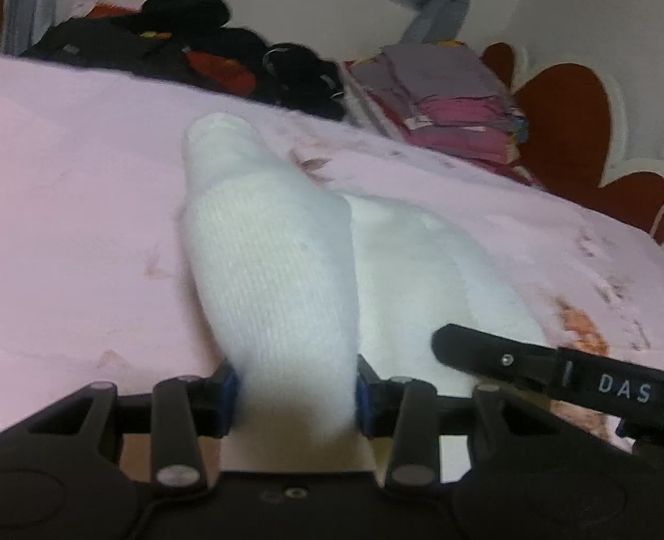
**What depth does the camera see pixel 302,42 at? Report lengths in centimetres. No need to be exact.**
166 cm

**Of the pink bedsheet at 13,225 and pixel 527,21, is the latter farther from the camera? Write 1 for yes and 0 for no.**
1

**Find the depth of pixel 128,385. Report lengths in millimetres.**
178 mm

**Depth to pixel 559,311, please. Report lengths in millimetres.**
412 mm

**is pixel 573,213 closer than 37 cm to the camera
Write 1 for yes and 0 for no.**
0

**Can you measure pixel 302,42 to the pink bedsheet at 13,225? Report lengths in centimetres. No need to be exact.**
180 cm

